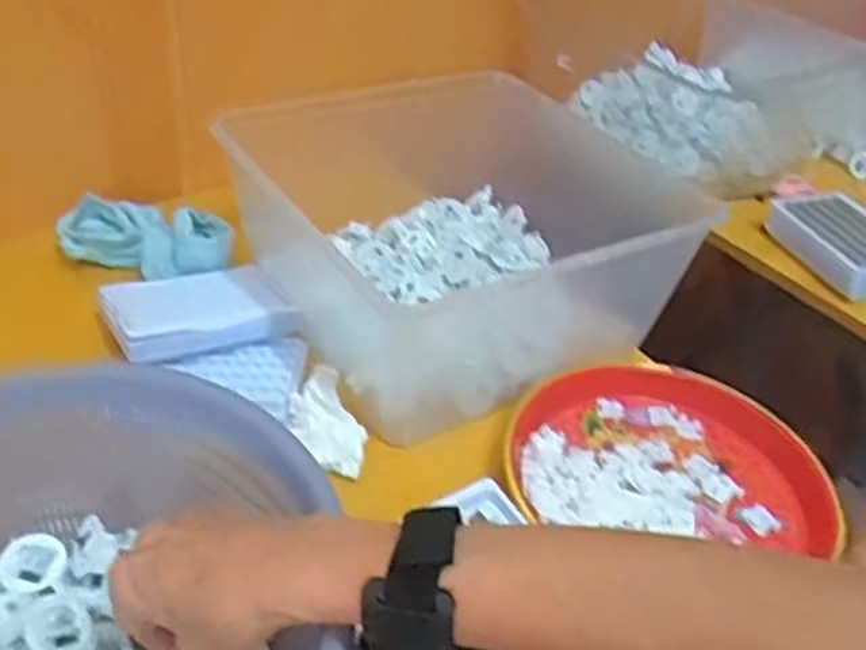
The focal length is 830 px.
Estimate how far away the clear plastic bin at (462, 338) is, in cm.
64.8
